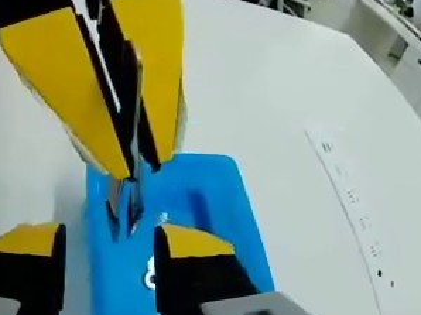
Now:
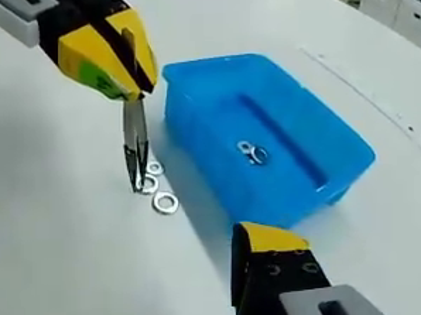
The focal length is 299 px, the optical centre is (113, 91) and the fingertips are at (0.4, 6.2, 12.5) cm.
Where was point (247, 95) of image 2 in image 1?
[201, 192]
